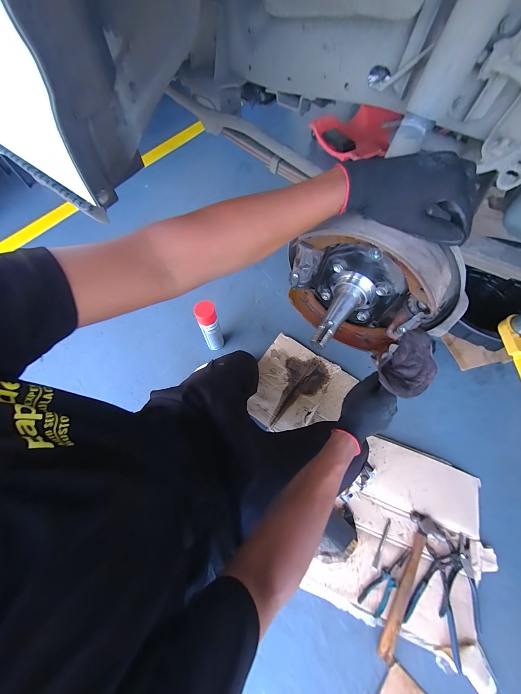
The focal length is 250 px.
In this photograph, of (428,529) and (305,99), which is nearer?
(305,99)

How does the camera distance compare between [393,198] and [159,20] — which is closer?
[393,198]

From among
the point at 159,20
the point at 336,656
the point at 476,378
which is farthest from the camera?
the point at 476,378

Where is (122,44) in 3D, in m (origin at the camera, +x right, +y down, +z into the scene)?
(-0.194, -0.425, 0.357)

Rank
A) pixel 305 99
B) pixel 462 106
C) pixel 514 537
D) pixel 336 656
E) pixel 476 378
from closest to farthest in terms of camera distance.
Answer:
1. pixel 462 106
2. pixel 305 99
3. pixel 336 656
4. pixel 514 537
5. pixel 476 378

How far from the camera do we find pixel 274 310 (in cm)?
111.9

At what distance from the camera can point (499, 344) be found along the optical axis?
3.011ft

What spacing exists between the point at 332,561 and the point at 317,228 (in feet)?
2.788

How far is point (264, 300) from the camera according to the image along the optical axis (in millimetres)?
1106

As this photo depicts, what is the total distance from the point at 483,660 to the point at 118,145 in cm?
140.5

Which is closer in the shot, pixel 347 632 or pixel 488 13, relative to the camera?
pixel 488 13

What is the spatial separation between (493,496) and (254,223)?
42.54 inches

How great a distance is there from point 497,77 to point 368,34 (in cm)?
20.8

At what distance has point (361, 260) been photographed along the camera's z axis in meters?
0.394

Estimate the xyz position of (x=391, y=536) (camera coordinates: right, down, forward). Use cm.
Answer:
(37.5, 54.5, 73.1)

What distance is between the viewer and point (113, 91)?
371 mm

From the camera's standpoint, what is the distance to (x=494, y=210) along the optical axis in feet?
4.530

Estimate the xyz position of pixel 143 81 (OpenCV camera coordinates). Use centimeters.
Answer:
(-18.8, -42.8, 40.9)

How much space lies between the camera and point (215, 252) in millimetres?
290

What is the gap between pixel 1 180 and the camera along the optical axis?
138.4 cm

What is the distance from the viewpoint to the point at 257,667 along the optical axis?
62.7cm

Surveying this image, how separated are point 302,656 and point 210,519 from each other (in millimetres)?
551

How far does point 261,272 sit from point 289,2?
714 mm
